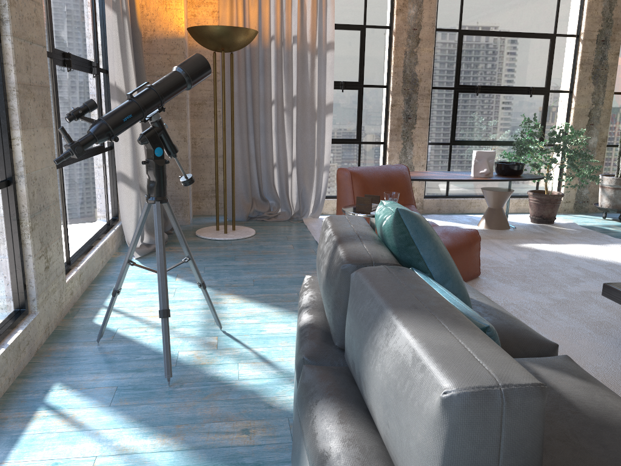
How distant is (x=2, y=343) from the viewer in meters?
2.28

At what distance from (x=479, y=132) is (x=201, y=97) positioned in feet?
10.5

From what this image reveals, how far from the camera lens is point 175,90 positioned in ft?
7.81

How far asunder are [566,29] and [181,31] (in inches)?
170

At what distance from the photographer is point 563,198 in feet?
21.5

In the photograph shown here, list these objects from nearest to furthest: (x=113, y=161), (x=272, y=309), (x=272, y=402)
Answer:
(x=272, y=402), (x=272, y=309), (x=113, y=161)

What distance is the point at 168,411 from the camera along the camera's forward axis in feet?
6.91

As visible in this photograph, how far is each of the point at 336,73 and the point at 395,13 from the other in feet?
2.92

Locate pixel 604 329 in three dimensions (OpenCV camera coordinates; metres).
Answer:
(1.62, 0.53, 2.96)

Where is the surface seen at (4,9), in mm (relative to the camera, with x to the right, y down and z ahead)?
(-1313, -959, 2309)

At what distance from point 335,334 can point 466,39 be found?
17.0 ft

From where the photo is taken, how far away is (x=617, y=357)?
8.60 feet

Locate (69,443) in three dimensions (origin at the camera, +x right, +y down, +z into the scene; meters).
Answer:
(-0.85, 0.74, 1.89)

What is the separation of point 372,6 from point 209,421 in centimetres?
503

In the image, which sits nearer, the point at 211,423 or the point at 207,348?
the point at 211,423

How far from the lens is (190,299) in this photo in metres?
3.34

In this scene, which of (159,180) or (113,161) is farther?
(113,161)

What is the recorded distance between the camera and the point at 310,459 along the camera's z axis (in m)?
1.39

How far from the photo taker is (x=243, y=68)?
548 centimetres

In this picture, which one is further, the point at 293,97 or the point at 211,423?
the point at 293,97

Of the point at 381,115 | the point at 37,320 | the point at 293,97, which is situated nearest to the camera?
the point at 37,320

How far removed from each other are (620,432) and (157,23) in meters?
4.92

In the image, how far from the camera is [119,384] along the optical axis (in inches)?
90.6
